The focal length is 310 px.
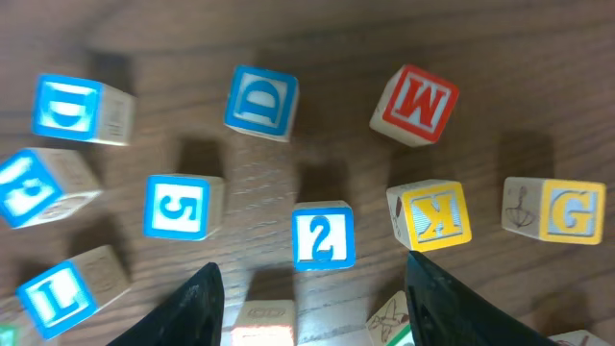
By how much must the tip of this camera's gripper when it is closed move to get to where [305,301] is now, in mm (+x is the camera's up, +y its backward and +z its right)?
(-41, -88, 1)

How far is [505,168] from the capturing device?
0.599ft

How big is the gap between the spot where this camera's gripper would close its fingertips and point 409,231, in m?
0.077

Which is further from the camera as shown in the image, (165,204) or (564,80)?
(564,80)

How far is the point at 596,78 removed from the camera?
0.601 feet

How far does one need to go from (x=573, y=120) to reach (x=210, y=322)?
0.221 metres

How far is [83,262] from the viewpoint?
0.158 metres

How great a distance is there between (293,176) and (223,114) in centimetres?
5.5

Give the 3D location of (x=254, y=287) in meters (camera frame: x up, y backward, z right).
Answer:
(-0.068, -0.182, -0.029)

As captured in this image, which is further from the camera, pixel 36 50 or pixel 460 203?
pixel 36 50

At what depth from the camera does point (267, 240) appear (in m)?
0.182

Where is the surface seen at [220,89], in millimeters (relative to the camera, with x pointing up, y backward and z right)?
(48, -183, -49)

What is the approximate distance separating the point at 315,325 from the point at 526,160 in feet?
0.517

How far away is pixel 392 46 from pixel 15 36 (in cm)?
22.2

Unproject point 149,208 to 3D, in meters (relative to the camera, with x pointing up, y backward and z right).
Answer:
(-0.018, -0.151, -0.076)

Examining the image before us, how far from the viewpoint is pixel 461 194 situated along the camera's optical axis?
0.151 m

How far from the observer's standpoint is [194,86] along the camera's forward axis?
0.599 ft

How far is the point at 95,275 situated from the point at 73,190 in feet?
0.149

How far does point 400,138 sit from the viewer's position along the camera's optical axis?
0.174m

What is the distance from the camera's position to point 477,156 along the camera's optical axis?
18.3cm

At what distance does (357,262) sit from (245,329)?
7.1 cm

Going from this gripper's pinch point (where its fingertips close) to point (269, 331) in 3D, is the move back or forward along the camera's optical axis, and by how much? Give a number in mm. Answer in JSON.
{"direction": "forward", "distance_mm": 57}

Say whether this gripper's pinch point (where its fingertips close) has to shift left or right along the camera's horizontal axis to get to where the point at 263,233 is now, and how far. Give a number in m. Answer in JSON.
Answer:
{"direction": "left", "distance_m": 0.024}

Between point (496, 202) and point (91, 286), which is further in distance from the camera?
point (496, 202)

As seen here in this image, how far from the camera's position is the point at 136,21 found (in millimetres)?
183
